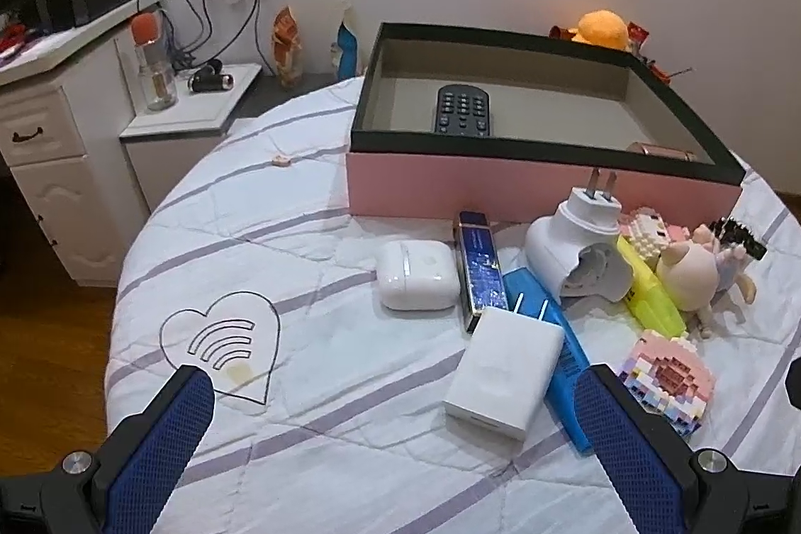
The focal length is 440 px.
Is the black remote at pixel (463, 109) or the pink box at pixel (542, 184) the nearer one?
pink box

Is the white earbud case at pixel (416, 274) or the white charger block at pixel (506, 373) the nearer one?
white charger block

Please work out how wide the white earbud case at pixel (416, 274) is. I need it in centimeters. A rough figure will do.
4

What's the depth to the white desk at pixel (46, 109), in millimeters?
698

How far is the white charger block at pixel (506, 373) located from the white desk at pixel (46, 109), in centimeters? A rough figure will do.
101

